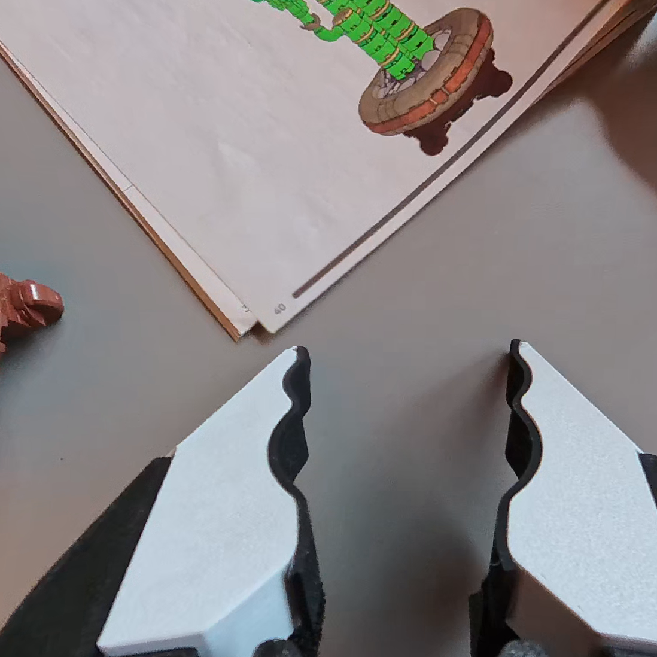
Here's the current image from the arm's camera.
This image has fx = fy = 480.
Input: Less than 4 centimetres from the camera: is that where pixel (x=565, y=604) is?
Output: No
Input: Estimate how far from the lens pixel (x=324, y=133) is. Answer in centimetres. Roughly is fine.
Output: 18 centimetres
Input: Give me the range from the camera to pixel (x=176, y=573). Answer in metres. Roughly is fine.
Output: 0.07 metres
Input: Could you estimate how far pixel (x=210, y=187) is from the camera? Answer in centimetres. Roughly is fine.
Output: 19 centimetres
